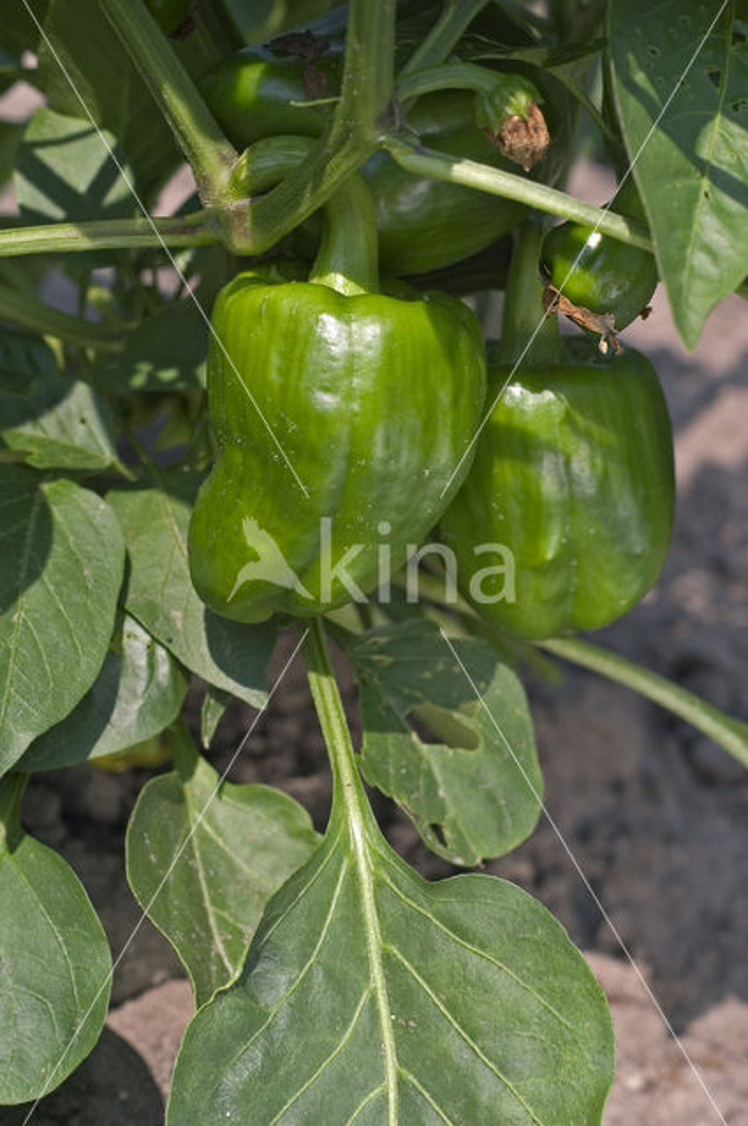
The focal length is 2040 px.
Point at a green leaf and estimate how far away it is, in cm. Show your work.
Location: (212, 864)
Edge pixels: (198, 1003), (215, 771)
Span in the image = √((215 - 198)² + (1003 - 771)²) = 233 px
Real span ≈ 7.0 cm
Depth = focal length · real span / span in the image = 2040 · 7.0 / 233 = 61.3 cm
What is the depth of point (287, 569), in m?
0.58
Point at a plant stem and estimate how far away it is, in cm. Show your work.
Location: (514, 190)
Edge pixels: (384, 145), (648, 236)
Span in the image = √((648 - 384)² + (236 - 145)²) = 279 px
Real span ≈ 7.1 cm
Depth = focal length · real span / span in the image = 2040 · 7.1 / 279 = 51.9 cm
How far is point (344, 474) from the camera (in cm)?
55.6
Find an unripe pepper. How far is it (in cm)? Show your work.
Location: (330, 428)
Edge pixels: (270, 614), (365, 189)
Span in the image = √((365 - 270)² + (614 - 189)²) = 435 px
Real span ≈ 11.9 cm
Depth = focal length · real span / span in the image = 2040 · 11.9 / 435 = 55.8 cm
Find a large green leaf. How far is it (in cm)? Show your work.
Location: (400, 1005)
Edge pixels: (196, 1016), (604, 1001)
Span in the image = √((604 - 196)² + (1016 - 1001)²) = 408 px
Real span ≈ 11.3 cm
Depth = focal length · real span / span in the image = 2040 · 11.3 / 408 = 56.5 cm
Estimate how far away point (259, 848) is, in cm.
62.4
